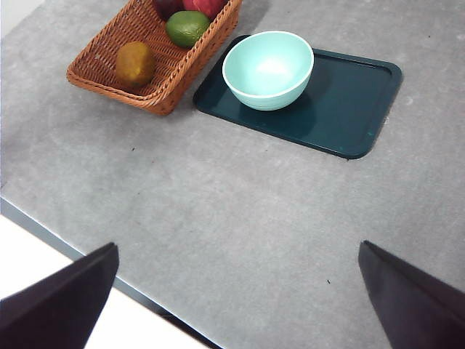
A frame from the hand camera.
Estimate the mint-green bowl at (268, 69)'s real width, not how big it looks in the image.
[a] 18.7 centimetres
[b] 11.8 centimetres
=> [b] 11.8 centimetres
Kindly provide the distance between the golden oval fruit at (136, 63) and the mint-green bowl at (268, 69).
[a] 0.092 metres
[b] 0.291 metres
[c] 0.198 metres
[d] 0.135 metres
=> [c] 0.198 metres
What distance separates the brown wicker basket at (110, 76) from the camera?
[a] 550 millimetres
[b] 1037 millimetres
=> [a] 550 millimetres
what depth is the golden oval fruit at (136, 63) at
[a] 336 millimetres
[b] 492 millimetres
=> [b] 492 millimetres
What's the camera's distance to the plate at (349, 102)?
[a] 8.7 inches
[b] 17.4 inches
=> [b] 17.4 inches
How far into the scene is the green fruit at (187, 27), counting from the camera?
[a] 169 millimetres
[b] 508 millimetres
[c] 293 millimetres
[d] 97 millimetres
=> [b] 508 millimetres
